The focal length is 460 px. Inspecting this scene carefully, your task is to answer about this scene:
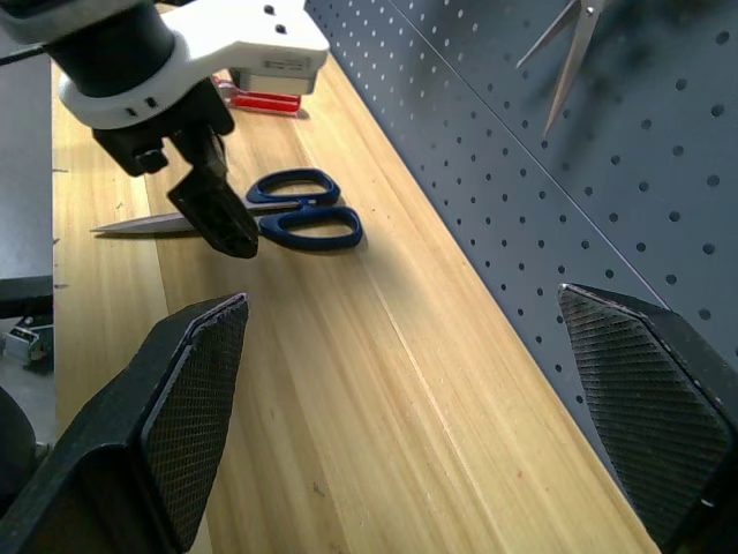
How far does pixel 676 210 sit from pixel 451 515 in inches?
8.08

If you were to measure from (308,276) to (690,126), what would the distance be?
238 millimetres

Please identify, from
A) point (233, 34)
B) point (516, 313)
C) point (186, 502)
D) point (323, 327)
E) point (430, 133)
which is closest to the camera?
point (186, 502)

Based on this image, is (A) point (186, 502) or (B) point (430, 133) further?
(B) point (430, 133)

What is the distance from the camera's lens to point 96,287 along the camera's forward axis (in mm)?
250

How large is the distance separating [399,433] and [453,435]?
36 millimetres

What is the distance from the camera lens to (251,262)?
0.997 ft

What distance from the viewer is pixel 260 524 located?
0.201 metres

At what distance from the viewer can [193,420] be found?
0.234ft

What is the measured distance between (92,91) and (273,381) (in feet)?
0.537

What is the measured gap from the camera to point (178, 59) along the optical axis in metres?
0.193

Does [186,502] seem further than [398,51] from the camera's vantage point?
No

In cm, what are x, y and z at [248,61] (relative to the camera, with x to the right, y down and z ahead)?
(-5.4, -9.8, 20.7)

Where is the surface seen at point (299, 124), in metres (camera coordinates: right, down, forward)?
(-0.066, -0.147, 0.444)

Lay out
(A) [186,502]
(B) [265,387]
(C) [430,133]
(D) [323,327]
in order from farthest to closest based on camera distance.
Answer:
(C) [430,133] → (D) [323,327] → (B) [265,387] → (A) [186,502]

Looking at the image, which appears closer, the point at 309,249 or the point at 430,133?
the point at 309,249

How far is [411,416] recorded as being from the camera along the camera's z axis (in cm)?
26.8

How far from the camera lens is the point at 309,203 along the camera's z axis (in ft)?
1.172

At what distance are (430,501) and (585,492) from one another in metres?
0.109

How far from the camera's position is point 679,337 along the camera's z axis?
70 mm

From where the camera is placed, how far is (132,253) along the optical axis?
27.4 centimetres

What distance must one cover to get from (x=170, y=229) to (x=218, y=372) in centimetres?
23.9

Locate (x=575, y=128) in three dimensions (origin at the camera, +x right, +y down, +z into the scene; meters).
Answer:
(0.135, -0.093, 0.290)
